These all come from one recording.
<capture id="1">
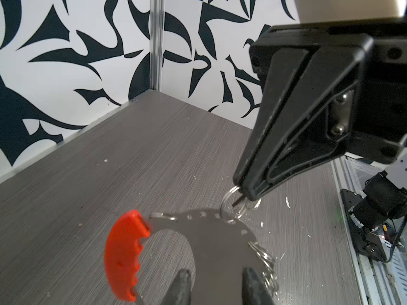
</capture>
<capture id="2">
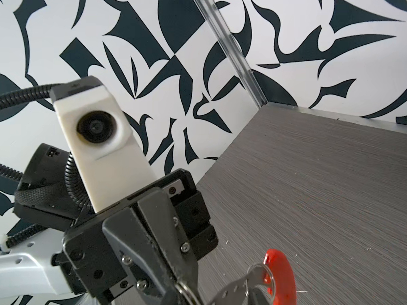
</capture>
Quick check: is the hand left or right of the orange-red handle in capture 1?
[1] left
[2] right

[2] right

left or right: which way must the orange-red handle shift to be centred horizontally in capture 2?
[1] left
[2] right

[1] left

